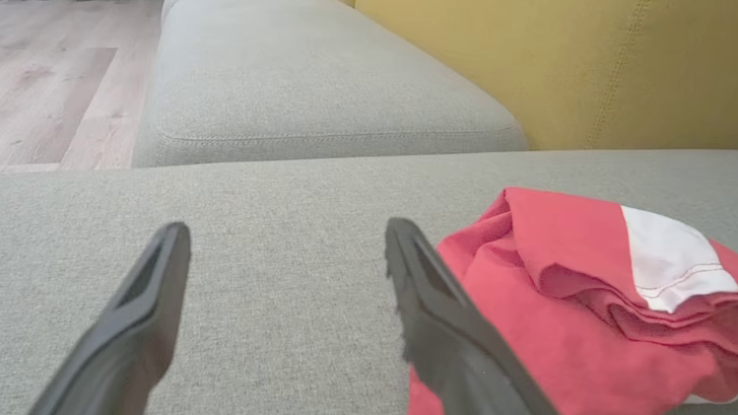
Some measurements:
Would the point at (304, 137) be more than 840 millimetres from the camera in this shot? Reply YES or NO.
NO

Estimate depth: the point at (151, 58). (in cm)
Maybe 206.3 centimetres.

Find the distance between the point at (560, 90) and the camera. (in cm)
Depth: 76.8 centimetres.

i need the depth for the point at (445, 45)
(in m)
The point at (445, 45) sits about 1.066 metres away.

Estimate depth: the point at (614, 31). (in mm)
That's 686 millimetres.

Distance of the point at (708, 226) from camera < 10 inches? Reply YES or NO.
NO

